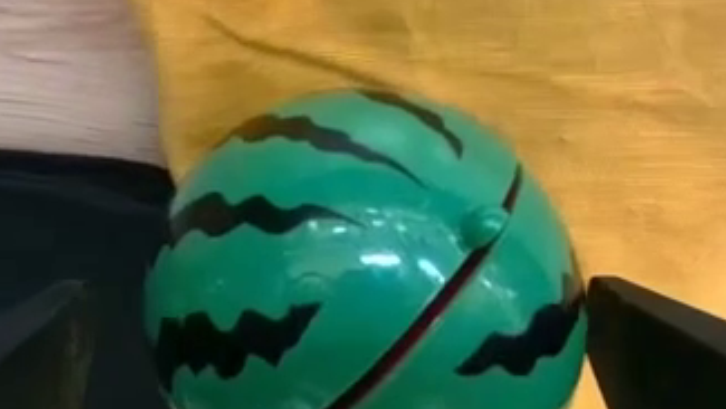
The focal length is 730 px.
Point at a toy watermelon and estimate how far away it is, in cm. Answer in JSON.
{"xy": [367, 311], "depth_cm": 7.9}
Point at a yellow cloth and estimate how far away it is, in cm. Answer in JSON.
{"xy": [669, 50], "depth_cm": 11.8}
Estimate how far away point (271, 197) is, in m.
0.09
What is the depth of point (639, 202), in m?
0.13
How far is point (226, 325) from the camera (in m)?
0.08
